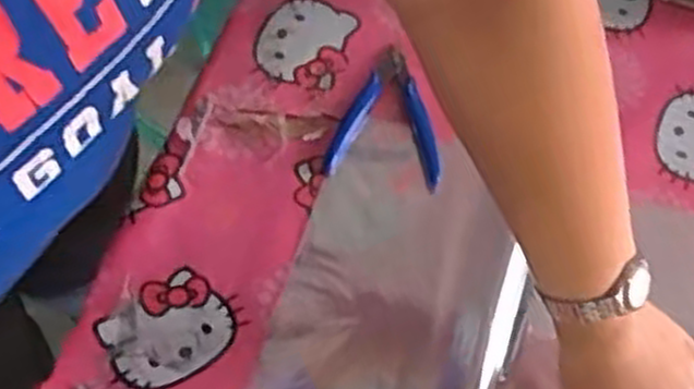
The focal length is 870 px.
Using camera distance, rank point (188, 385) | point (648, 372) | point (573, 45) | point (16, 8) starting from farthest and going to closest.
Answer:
point (188, 385) > point (648, 372) > point (573, 45) > point (16, 8)

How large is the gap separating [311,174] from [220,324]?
0.417 ft

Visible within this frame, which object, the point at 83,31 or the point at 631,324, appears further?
the point at 631,324

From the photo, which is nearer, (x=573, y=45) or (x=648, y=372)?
(x=573, y=45)

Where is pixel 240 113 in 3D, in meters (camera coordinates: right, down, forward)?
(-0.079, -0.060, 0.650)

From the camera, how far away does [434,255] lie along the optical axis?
60.6 centimetres

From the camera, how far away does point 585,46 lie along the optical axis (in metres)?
0.39

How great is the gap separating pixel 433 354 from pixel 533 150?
0.21 m

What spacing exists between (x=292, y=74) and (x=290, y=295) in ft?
0.59

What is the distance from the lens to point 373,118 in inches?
25.74

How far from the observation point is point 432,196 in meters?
0.62

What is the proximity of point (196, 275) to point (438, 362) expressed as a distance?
17.5 centimetres

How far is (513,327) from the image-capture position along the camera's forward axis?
58.5cm

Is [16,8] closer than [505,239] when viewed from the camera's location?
Yes

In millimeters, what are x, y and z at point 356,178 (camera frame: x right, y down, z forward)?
(7, -12, 633)

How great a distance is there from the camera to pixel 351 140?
0.65 meters

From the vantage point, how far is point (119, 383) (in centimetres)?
56.1

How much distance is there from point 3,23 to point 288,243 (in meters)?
0.37

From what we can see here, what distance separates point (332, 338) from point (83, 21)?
1.152 feet

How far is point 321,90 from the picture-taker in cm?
66.4

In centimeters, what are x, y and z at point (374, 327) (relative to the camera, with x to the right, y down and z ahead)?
(1.9, 9.0, 58.6)

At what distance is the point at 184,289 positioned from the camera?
0.59m

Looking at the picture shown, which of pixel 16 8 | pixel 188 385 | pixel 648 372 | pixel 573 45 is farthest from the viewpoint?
pixel 188 385
